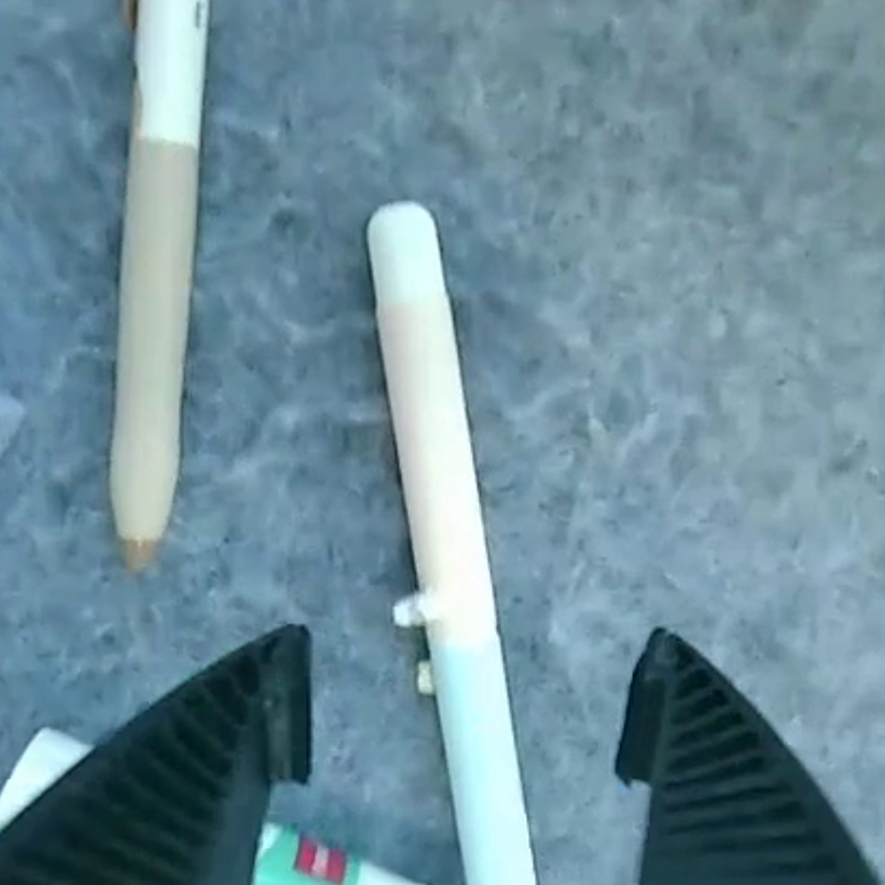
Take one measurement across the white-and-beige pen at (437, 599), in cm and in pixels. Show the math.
Physical size ≈ 1.6 cm
Edge pixels: (396, 605), (492, 591)
Size in pixels = √((492 − 396)² + (605 − 591)²) = 97 px
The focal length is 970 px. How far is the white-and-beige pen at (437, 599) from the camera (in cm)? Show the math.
Depth = focal length × physical size ÷ size in pixels = 970 × 1.6 ÷ 97 = 16.0 cm
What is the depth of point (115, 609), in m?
0.17
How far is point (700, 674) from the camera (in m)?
0.12
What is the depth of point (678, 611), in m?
0.17
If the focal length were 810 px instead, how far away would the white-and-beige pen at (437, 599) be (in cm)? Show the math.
Depth = focal length × physical size ÷ size in pixels = 810 × 1.6 ÷ 97 = 13.4 cm
